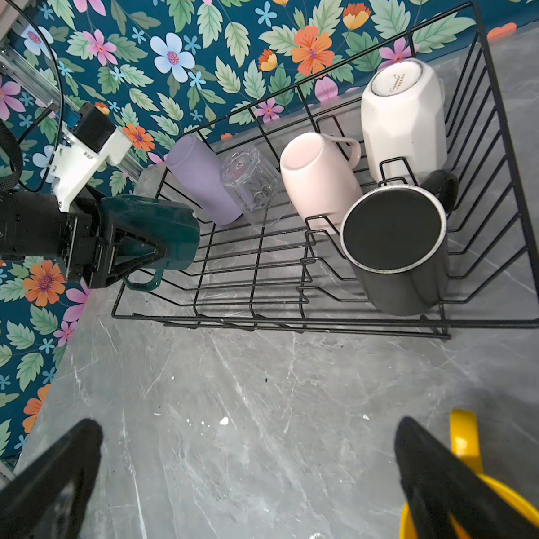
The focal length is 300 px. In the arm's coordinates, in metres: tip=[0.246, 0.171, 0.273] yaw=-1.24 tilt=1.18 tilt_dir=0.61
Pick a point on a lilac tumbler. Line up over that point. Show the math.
Lilac tumbler: pixel (202, 180)
Going straight down, the gripper lands at: (406, 469)
Gap right in the picture ~ -0.157 m
Gap up in the picture ~ 0.344 m
Picture right, in the arm's axes = (cos(yaw), sin(yaw)) = (cos(-1.24), sin(-1.24)) = (0.325, -0.946)
Picture up, in the arm's axes = (-sin(yaw), cos(yaw)) = (0.946, 0.325)
Move = gap right * picture right + gap up * picture up = -0.157 * (0.325, -0.946) + 0.344 * (0.946, 0.325) = (0.274, 0.260) m
New position = tip + move = (0.246, 0.171) + (0.274, 0.260) = (0.520, 0.431) m
Length of the move = sqrt(0.274**2 + 0.260**2) = 0.378 m
Lined up before moving (within 0.02 m)? 0.378 >= 0.02, so no
